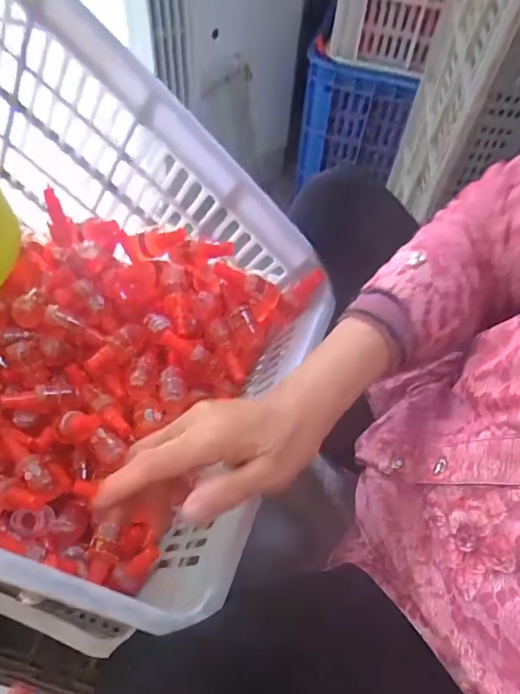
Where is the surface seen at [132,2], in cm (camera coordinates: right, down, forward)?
(-25.5, -60.0, 112.7)

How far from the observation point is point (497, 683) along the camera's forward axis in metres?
0.214

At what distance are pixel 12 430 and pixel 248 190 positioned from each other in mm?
341

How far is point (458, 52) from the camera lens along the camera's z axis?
2.657 feet

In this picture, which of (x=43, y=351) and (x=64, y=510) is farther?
(x=43, y=351)

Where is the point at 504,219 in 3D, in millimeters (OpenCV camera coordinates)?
(160, -67, 341)

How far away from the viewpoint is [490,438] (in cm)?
26.0

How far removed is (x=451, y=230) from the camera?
364mm

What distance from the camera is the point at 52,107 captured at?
21.07 inches

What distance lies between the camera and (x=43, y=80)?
0.516 metres

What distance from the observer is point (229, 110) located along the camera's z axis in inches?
52.86

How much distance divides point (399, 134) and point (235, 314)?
78.1 centimetres

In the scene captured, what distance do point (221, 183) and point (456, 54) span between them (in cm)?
48.0

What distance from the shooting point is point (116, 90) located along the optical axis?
49.7 cm

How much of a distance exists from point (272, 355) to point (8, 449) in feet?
0.968

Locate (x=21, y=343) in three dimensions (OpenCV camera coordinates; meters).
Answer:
(-0.258, 0.016, 0.497)

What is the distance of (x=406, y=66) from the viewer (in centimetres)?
108.2

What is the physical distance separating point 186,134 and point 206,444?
34.4 centimetres

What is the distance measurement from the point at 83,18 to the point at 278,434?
40.0cm
